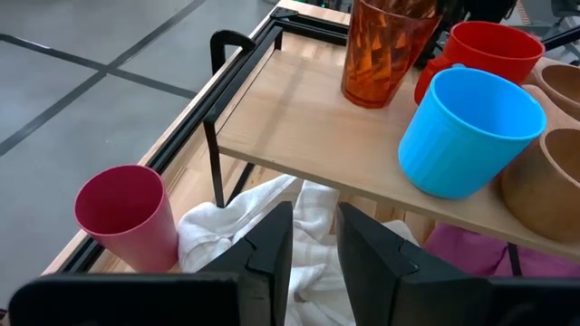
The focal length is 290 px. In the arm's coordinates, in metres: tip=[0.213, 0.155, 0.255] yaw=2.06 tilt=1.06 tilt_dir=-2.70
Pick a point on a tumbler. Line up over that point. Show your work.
Tumbler: at (385, 50)
Spot straight below the gripper: (293, 308)
Error right in the picture ≈ 0.086 m
Error up in the picture ≈ 0.216 m
Picture right, in the arm's axes = (cos(yaw), sin(yaw)) = (cos(2.06), sin(2.06)) = (-0.470, 0.883)
Picture up, in the arm's axes = (-sin(yaw), cos(yaw)) = (-0.883, -0.470)
Move = error right × picture right + error up × picture up = 0.086 × (-0.470, 0.883) + 0.216 × (-0.883, -0.470) = (-0.231, -0.026) m
Target = tip + move = (0.213, 0.155) + (-0.231, -0.026) = (-0.018, 0.129) m
Length of the move = √((-0.231)² + (-0.026)²) = 0.232 m
Lined up before moving (within 0.02 m)? 0.232 ≥ 0.02, so no
